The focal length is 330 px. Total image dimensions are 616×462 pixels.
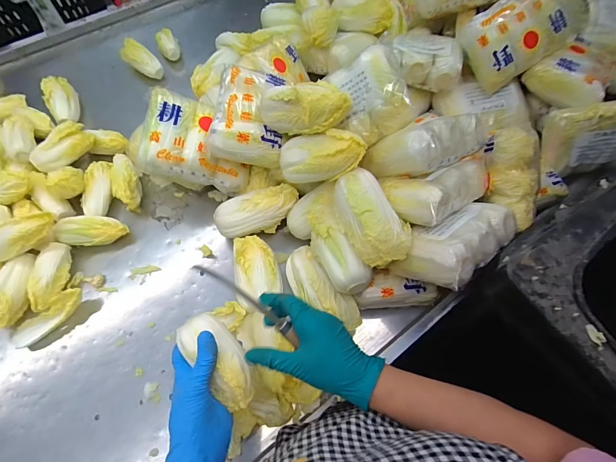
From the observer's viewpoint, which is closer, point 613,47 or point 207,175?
point 207,175

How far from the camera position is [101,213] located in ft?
1.976

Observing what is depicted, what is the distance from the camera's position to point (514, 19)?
24.02 inches

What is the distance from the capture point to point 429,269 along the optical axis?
43.2 centimetres

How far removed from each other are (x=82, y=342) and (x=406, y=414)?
50.0 cm

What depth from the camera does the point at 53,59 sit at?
0.850 meters

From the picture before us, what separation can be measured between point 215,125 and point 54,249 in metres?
0.352

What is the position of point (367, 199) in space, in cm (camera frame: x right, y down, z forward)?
(8.2, -4.3, 45.2)

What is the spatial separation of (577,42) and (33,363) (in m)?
1.176

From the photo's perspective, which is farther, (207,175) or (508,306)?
(207,175)

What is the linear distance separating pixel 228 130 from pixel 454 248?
1.219 ft

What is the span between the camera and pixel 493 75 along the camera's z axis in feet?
2.105

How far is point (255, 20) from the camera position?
926 millimetres

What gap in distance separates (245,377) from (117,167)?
483 mm

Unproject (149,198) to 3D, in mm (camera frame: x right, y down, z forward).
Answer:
(-314, -64, 647)

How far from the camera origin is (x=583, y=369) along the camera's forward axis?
0.378 m

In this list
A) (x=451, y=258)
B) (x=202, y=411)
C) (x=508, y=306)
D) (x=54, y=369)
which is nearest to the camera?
(x=202, y=411)

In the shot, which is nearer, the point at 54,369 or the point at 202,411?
the point at 202,411

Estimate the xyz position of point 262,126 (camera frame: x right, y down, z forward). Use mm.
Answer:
(-73, -168, 528)

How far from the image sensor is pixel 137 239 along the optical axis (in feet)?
2.003

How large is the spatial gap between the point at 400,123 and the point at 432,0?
1.457 feet

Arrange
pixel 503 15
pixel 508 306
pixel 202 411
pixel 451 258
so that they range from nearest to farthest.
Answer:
1. pixel 202 411
2. pixel 451 258
3. pixel 508 306
4. pixel 503 15

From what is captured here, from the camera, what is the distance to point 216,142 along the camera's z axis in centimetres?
50.5
